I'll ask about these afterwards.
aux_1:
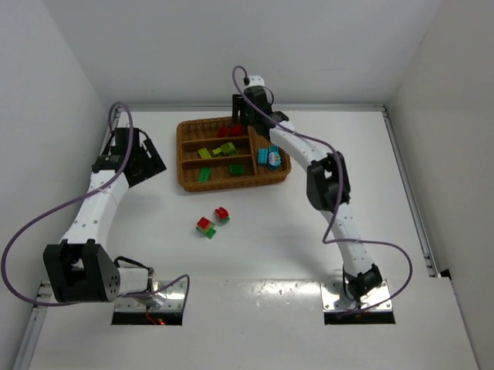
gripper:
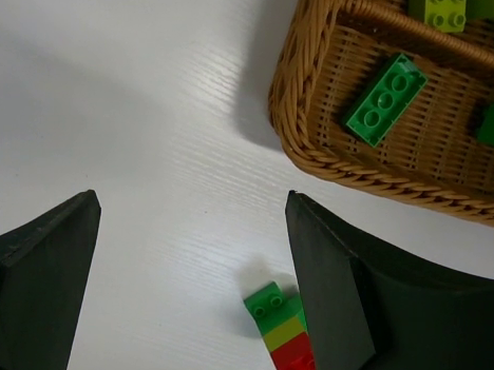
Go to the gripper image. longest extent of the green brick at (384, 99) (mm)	64
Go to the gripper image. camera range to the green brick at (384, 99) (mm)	303
